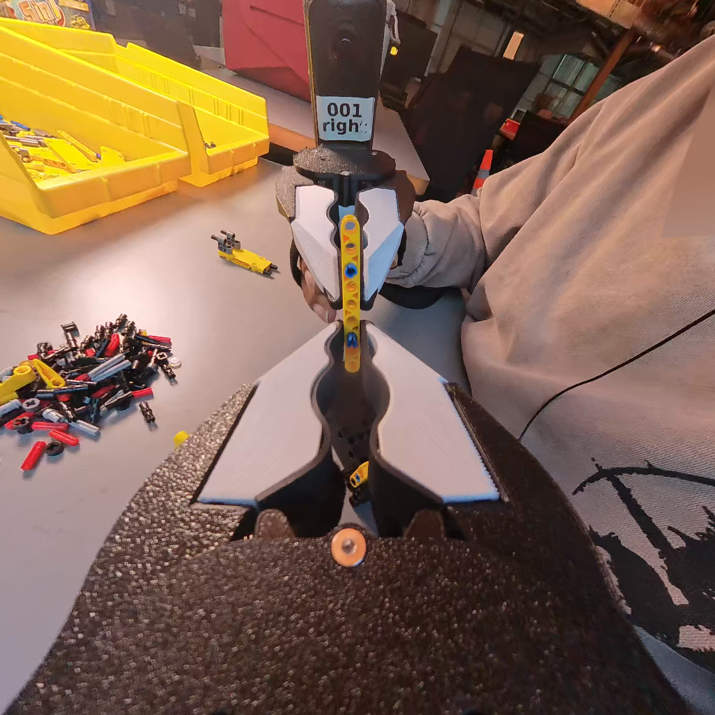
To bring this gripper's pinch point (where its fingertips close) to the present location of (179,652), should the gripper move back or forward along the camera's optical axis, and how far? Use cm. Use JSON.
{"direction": "back", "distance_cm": 11.2}

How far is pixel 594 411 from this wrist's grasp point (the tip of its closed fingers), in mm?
160

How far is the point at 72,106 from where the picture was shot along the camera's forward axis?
386 mm

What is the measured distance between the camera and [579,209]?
23.7 cm

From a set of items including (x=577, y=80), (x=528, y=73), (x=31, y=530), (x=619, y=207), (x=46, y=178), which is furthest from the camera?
(x=577, y=80)

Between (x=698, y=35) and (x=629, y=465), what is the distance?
25.172ft

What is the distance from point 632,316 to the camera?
185 mm

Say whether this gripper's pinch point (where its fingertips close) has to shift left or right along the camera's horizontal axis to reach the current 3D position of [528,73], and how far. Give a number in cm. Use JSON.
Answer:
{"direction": "right", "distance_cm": 50.3}

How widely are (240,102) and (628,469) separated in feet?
2.37

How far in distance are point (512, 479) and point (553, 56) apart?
24.026 ft

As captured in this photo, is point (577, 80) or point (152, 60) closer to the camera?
point (152, 60)

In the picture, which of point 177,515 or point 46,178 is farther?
point 46,178

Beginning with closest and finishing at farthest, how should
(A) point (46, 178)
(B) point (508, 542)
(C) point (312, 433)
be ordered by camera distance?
(B) point (508, 542), (C) point (312, 433), (A) point (46, 178)

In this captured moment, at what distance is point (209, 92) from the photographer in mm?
529

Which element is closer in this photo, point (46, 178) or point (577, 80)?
point (46, 178)

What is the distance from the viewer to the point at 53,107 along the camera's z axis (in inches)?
15.35

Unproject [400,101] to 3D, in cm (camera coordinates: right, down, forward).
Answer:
(58.9, -350.6, 410.8)

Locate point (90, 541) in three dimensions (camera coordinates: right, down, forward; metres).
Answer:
(-0.137, 0.094, 0.154)

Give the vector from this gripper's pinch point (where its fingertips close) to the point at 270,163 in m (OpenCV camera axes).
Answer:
(-0.178, -0.385, 0.464)

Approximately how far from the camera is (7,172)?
0.25 meters

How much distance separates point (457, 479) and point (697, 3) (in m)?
7.80

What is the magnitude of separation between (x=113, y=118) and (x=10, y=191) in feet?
0.67

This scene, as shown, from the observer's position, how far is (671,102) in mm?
205

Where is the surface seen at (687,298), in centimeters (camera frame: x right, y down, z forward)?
(17.9, -3.2, 16.3)

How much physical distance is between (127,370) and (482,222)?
1.286 ft

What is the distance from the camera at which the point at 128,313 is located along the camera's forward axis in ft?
0.84

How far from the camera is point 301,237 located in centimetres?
16.5
